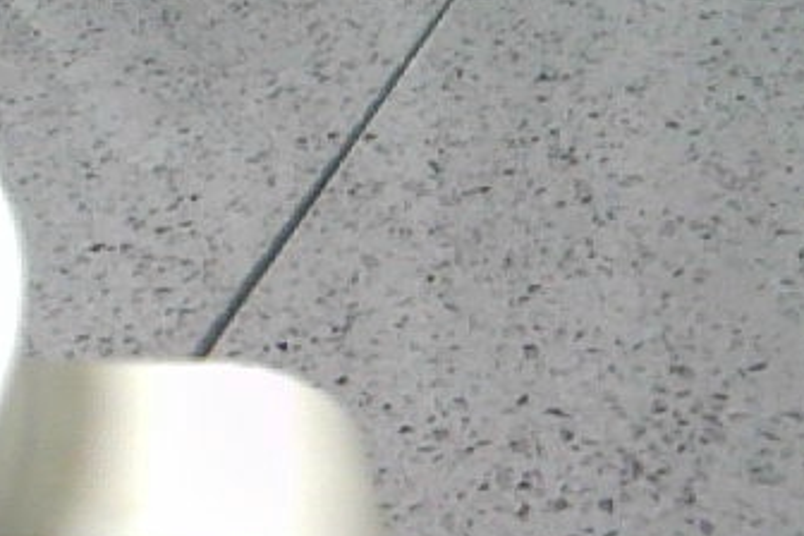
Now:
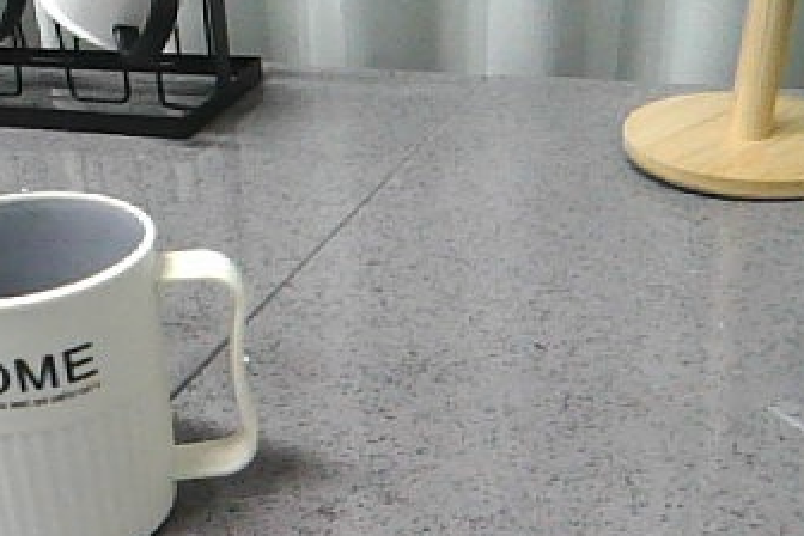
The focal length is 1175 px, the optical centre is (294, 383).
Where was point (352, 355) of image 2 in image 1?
[536, 367]
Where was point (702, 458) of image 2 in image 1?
out of view
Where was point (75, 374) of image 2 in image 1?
out of view
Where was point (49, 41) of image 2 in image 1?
out of view
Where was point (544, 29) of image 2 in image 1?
out of view
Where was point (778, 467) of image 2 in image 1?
out of view
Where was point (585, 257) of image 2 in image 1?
out of view
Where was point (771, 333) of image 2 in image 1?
out of view
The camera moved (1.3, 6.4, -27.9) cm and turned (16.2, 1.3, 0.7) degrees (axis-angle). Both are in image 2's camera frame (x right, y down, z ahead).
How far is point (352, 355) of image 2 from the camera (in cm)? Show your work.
In image 1: (536, 367)
Lens distortion: small
Without the rotation = (536, 367) rotated by (-16.2, -1.3, -0.7) degrees = (518, 703)
Shift in y = 703 − 355 = 348 px
Pixels from centre = 703 − 383 = 320 px
Depth = (focal length × move down − pixels from centre × move ahead) ÷ shift = (1175 × 6.4 − 320 × (-27.9)) ÷ 348 = (7520 − (-8928)) ÷ 348 = 16448 ÷ 348 = 47.3 cm
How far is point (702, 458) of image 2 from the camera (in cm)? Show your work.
In image 1: out of view, so can't triangulate
Estimated depth ≈ 39.6 cm
